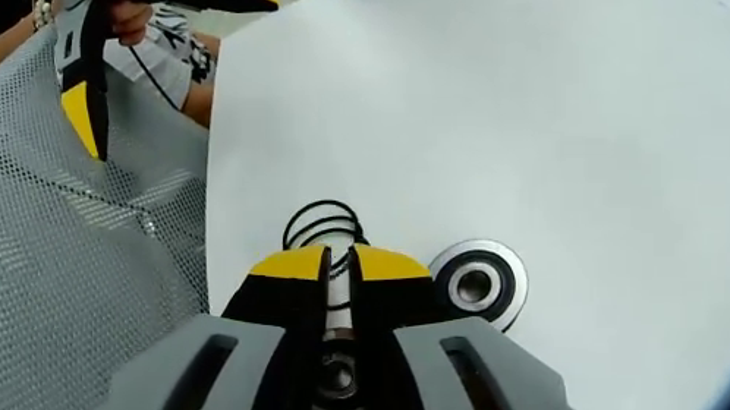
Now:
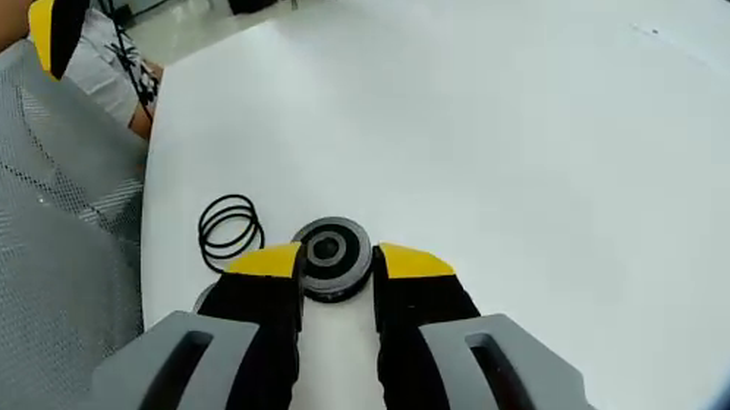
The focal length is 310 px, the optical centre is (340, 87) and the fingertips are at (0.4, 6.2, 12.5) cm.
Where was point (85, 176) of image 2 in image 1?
[136, 163]
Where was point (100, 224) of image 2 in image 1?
[152, 213]
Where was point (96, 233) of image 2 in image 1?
[148, 223]
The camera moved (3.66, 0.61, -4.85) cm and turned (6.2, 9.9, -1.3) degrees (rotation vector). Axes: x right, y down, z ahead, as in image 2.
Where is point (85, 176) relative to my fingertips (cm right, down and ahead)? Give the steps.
Same point in image 1: (136, 163)
Lens distortion: too large to triangulate
Depth by eye: about 19.2 cm
Right of the camera: about -21.9 cm
Down from the camera: about 7.6 cm
Offset = (right, down, depth) - fingertips = (-21.9, 7.6, 19.2) - (0.4, 6.2, 12.5) = (-22.3, 1.4, 6.7) cm
Would the fingertips close on that exact spot? no
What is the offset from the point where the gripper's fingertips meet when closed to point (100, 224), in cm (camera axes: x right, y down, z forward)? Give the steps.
Same point in image 1: (152, 213)
Lens distortion: too large to triangulate
Depth by eye: about 17.4 cm
Right of the camera: about -19.1 cm
Down from the camera: about 10.9 cm
Offset = (right, down, depth) - fingertips = (-19.1, 10.9, 17.4) - (0.4, 6.2, 12.5) = (-19.5, 4.7, 4.9) cm
Would the fingertips close on that exact spot? no
